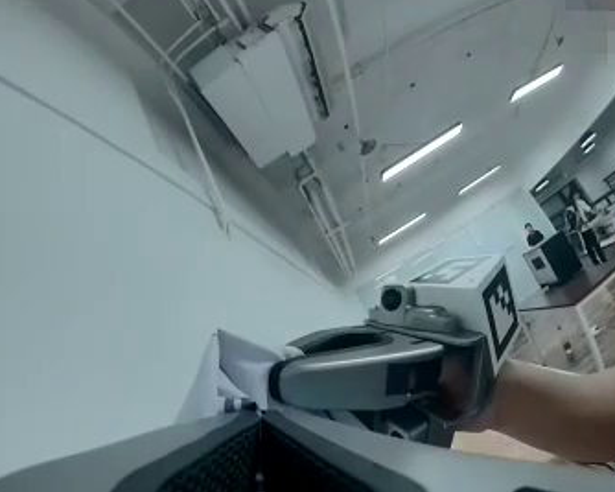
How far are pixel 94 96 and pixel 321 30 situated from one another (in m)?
1.966

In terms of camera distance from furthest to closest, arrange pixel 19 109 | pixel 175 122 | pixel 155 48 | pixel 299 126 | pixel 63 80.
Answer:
1. pixel 299 126
2. pixel 175 122
3. pixel 155 48
4. pixel 63 80
5. pixel 19 109

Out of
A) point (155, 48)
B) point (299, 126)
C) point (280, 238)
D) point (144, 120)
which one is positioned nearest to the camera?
point (144, 120)

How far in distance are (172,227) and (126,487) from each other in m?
0.732

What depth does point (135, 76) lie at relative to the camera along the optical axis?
117.8 centimetres

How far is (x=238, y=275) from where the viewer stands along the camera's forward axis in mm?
959

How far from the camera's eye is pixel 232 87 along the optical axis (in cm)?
141.7

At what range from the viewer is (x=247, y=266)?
1123 mm

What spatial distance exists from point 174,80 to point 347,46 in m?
1.660

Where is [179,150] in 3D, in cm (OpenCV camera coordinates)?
(-56.5, -44.8, 114.9)

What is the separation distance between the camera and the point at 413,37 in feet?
8.318

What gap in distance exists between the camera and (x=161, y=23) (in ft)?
3.687

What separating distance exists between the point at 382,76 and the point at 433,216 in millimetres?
4695

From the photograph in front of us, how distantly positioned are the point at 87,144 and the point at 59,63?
1.176 feet

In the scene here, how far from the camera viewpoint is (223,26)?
1306 millimetres

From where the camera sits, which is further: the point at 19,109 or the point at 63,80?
the point at 63,80

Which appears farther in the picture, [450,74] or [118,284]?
[450,74]

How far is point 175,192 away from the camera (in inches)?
33.35

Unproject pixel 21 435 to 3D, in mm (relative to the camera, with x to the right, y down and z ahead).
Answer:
(-257, 174, 137)

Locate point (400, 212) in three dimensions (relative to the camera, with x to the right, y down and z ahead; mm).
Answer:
(2121, -763, 6361)

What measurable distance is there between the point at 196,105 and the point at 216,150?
1.296ft

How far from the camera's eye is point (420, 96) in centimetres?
343.7

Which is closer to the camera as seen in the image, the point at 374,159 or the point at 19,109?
the point at 19,109
